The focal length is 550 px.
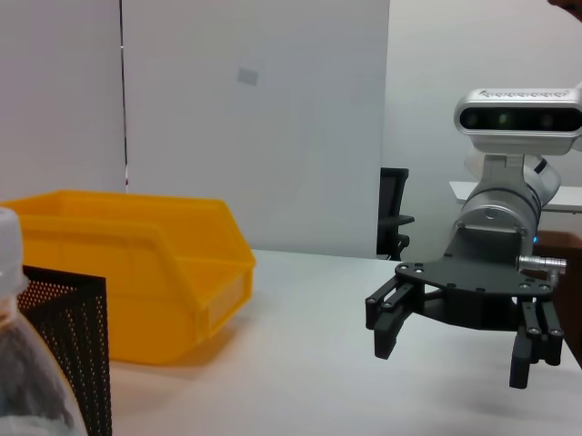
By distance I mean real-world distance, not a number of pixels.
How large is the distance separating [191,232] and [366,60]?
398mm

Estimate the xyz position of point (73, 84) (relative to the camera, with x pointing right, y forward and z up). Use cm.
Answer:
(-28.2, 74.4, 18.2)

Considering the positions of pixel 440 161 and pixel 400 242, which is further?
pixel 440 161

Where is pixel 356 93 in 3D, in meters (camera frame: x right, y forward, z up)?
(0.103, 0.802, 0.185)

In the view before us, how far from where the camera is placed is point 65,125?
2.413 ft

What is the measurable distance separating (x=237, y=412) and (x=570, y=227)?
262.2 centimetres

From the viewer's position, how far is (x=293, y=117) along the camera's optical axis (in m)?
0.827

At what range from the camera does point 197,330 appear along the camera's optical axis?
0.434 metres

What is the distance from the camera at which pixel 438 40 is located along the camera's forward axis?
2.623 meters

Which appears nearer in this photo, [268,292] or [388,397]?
[388,397]

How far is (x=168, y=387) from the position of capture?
16.82 inches

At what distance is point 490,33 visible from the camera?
256.9 centimetres

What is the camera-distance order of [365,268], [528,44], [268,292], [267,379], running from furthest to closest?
[528,44], [365,268], [268,292], [267,379]

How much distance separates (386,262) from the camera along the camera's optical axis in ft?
2.611

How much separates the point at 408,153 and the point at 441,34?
1.868ft

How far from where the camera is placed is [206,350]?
49.5cm

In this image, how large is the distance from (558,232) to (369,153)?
197.0 centimetres

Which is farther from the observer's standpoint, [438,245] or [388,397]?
[438,245]

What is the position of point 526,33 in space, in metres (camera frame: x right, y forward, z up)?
(1.097, 2.538, 0.853)

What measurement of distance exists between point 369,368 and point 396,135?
94.48 inches

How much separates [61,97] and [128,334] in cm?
40.2

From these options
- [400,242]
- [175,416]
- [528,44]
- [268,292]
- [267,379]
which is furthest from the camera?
[528,44]

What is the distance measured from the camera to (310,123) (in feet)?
2.701
